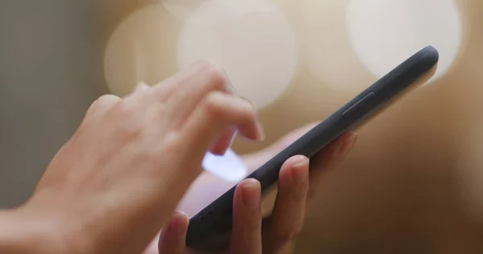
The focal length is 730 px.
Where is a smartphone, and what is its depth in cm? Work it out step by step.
Pixel: (321, 137)
Endpoints: (186, 236), (437, 51)
Size in the image = sqrt((437 - 186)^2 + (236 - 51)^2) = 312 px
Actual size ≈ 15.1 cm
Distance = focal length * actual size / size in the image = 730 * 15.1 / 312 = 35.3 cm
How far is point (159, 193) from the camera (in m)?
0.32
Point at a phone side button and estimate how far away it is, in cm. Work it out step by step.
Pixel: (360, 104)
Endpoints: (342, 115), (374, 93)
Size in the image = sqrt((374 - 342)^2 + (115 - 93)^2) = 39 px
Actual size ≈ 1.9 cm
Distance = focal length * actual size / size in the image = 730 * 1.9 / 39 = 35.6 cm
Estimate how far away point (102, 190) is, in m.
0.32
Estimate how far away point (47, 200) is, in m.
0.32
